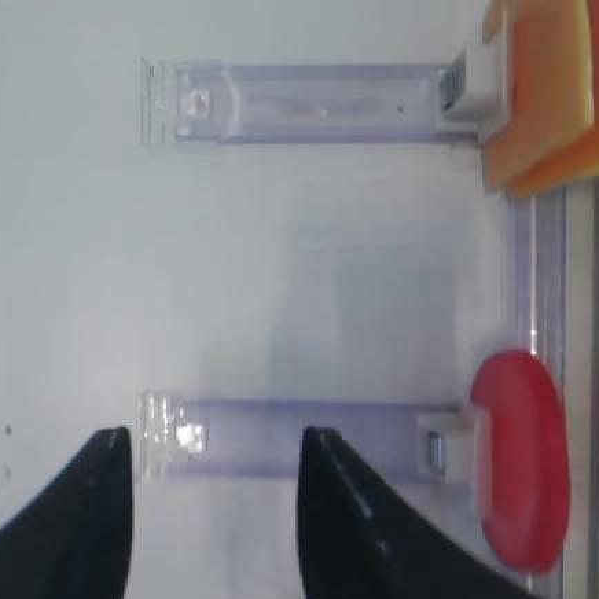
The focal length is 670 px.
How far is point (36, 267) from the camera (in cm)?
31.9
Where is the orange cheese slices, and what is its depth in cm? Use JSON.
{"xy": [547, 89], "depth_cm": 23.8}
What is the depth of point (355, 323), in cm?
31.0
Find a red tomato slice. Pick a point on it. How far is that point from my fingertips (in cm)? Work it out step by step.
Where the fingertips would meet: pixel (217, 455), depth ~ 12.1 cm
Red tomato slice: pixel (520, 460), depth ~ 24.5 cm
Ahead = object depth - fingertip depth = 24.5 - 12.1 = 12.4 cm
Right of the fingertips ~ 11.0 cm
Down from the fingertips ~ 3.0 cm
Total distance = sqrt(ahead**2 + right**2 + down**2) = sqrt(12.4**2 + 11.0**2 + 3.0**2) = 16.8 cm
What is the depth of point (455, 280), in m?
0.31
